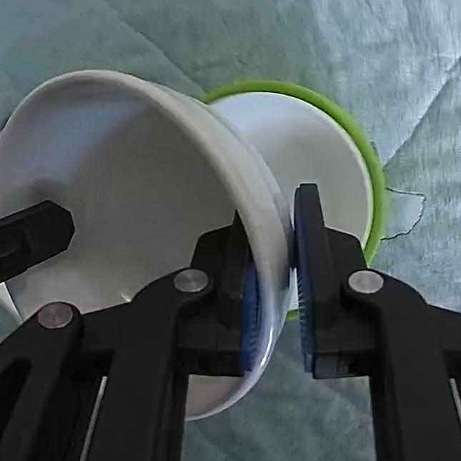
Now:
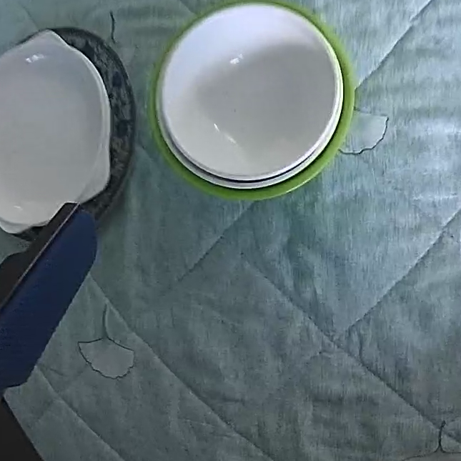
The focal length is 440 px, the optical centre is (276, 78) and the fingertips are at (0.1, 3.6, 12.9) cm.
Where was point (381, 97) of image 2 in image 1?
[416, 173]
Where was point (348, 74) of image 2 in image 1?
[375, 168]
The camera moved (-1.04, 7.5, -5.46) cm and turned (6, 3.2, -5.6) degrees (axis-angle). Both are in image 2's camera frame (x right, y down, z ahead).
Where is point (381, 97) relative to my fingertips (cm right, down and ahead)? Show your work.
Match in image 1: (416, 173)
Lens distortion: small
Without the rotation = (416, 173) rotated by (-6, -3.2, 5.6) degrees = (381, 233)
Disparity in y = 233 - 97 = 136 px
Pixels from centre = 233 - 78 = 155 px
Depth = (focal length * move down - pixels from centre * move ahead) / disparity = (440 * 7.5 - 155 * (-5.46)) / 136 = (3300 - (-846.3)) / 136 = 4146.3 / 136 = 30.5 cm
Right of the camera = (x - centre x) * depth / focal length = (381 - 276) * 30.5 / 440 = 7.3 cm
Down from the camera = (y - centre y) * depth / focal length = (97 - 78) * 30.5 / 440 = 1.3 cm
From the fingertips = (right, down, depth) - fingertips = (7.3, 1.3, 30.5) - (0.1, 3.6, 12.9) = (7.2, -2.3, 17.6) cm
Is that point where the fingertips would close? no
